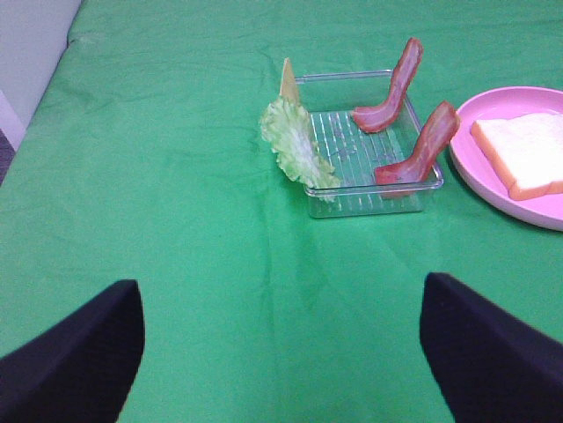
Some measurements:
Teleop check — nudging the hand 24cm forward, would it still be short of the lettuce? yes
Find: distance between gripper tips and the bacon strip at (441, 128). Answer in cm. 35.0cm
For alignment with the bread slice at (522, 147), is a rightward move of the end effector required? yes
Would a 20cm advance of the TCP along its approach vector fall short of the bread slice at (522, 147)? yes
